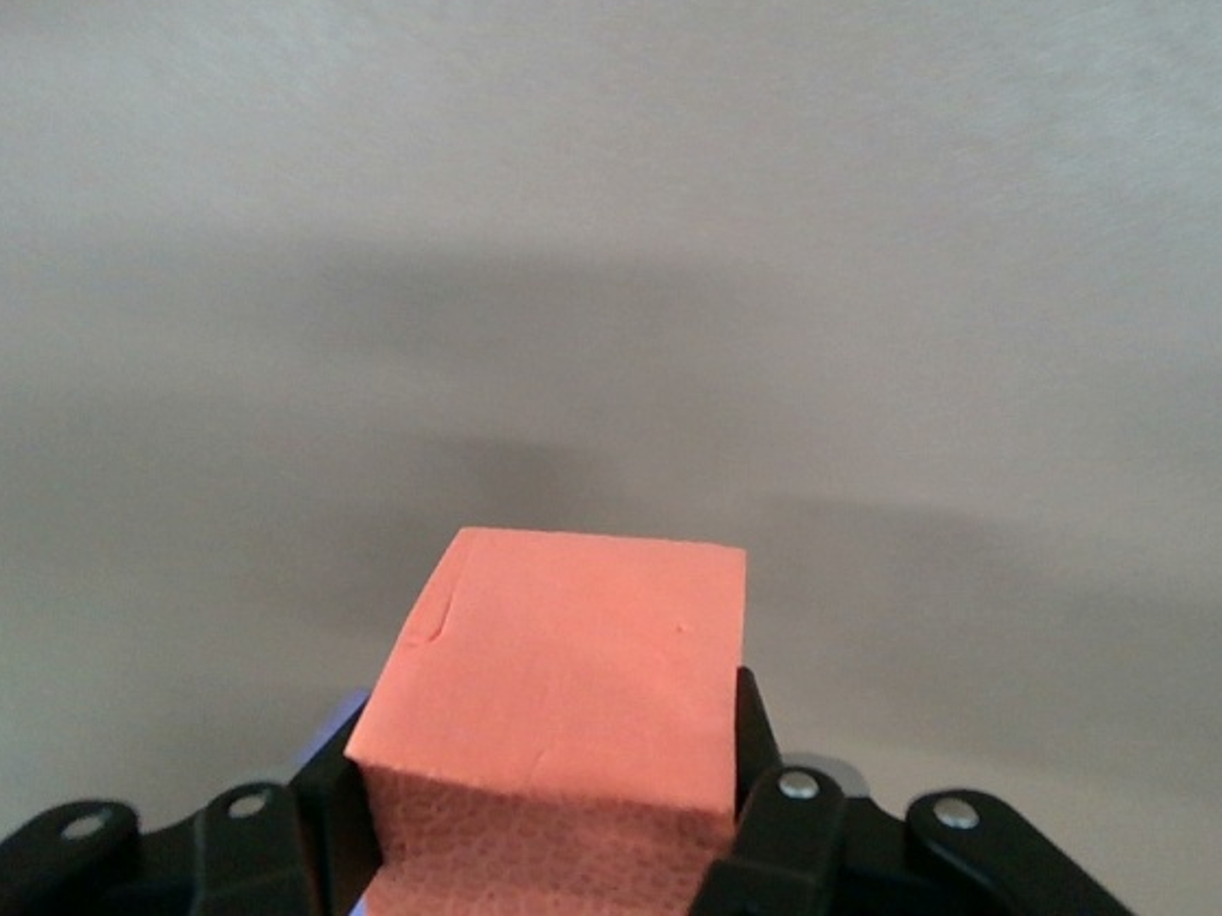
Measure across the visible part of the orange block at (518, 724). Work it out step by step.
Actual size ≈ 5.5 cm
Edges: (361, 717), (734, 735)
Apparent size = √((734 − 361)² + (735 − 717)²) = 373 px
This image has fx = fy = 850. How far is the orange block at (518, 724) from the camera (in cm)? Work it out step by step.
Distance from the camera = focal length × actual size / apparent size = 850 × 5.5 / 373 = 12.5 cm
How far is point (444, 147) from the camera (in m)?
0.262
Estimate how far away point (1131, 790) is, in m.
0.267
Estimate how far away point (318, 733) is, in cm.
32.6
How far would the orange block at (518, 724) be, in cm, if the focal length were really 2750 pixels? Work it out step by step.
Distance from the camera = focal length × actual size / apparent size = 2750 × 5.5 / 373 = 40.5 cm
